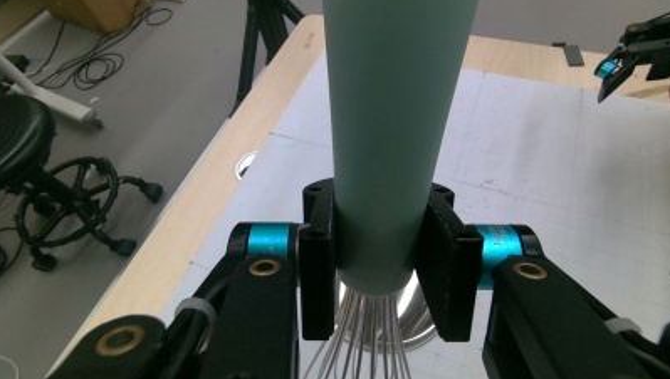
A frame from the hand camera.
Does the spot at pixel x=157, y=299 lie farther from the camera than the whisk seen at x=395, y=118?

Yep

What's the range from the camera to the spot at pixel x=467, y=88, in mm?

Roughly 506 millimetres from the viewpoint.

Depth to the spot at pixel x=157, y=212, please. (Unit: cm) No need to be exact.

Depth: 124 centimetres.

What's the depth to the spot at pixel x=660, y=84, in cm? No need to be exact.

I'd say 48 centimetres.

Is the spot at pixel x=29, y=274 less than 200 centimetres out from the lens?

Yep

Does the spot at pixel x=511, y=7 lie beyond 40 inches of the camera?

Yep

